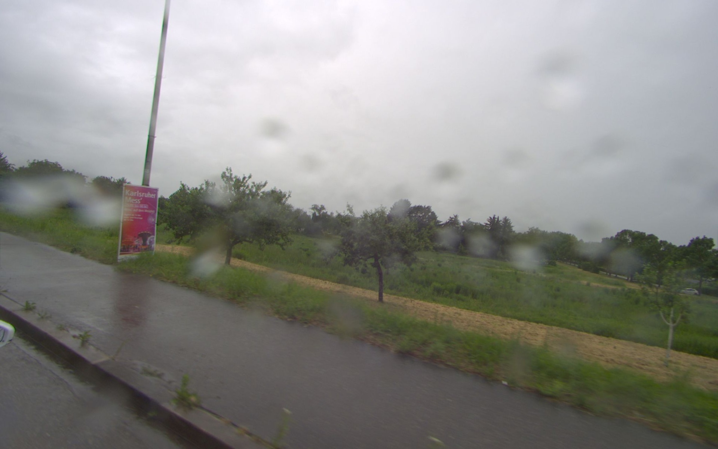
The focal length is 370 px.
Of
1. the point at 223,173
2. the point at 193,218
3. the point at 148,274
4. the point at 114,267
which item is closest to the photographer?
the point at 148,274

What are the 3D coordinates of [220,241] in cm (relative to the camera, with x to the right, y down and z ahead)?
(-900, 43, 2366)

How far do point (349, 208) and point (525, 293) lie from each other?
24281 mm

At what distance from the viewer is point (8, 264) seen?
678cm

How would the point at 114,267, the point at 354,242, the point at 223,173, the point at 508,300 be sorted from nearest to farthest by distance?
the point at 114,267, the point at 354,242, the point at 223,173, the point at 508,300

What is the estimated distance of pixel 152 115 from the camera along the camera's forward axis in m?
7.89

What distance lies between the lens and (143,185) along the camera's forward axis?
791 cm

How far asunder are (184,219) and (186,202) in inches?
55.6

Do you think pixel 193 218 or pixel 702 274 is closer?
pixel 193 218

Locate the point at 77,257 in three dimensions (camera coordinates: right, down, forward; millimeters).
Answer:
(-6132, 490, 7982)

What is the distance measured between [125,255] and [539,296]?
112ft

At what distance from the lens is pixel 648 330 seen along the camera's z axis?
80.6 ft

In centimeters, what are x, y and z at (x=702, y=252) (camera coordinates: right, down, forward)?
(7030, 348, 7600)

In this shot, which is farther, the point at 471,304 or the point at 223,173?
the point at 471,304

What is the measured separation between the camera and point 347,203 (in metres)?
20.0

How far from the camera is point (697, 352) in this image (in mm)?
20961

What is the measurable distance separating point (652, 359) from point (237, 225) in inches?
888

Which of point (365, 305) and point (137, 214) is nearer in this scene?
point (137, 214)

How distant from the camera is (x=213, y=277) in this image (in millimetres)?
6634

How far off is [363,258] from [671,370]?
12783 mm

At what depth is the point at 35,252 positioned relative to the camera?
8183 mm

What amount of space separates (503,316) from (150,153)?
80.5 ft

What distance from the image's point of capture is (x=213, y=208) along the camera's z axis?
76.0 ft
